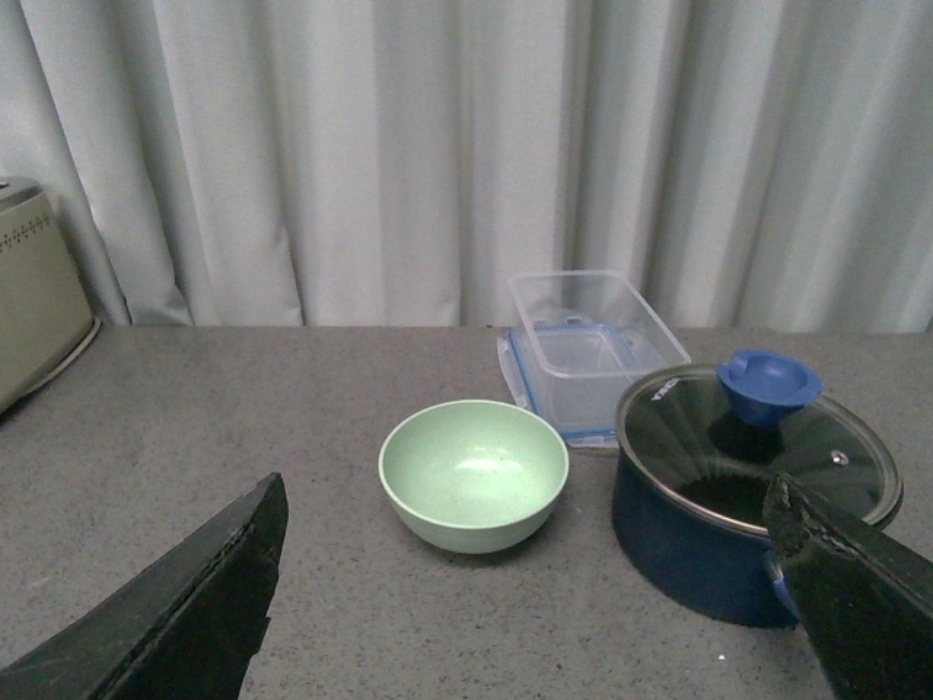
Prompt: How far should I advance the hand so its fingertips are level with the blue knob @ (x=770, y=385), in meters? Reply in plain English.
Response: Along the gripper's pointing direction, the blue knob @ (x=770, y=385) lies ahead of the fingertips by 0.198m.

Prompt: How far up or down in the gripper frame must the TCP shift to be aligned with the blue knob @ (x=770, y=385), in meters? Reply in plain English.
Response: The up/down move of the end effector in its own frame that lines it up with the blue knob @ (x=770, y=385) is 0.107m down.

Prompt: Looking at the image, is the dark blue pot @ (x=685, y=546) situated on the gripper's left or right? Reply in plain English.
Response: To grasp the dark blue pot @ (x=685, y=546), the jaws have to slide right.

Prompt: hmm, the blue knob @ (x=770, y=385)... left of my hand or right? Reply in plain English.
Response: To reach the blue knob @ (x=770, y=385), the hand has to go right.

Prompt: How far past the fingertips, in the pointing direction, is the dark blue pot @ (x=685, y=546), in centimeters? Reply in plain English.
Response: To be level with the dark blue pot @ (x=685, y=546), the gripper must still advance 16.1cm.

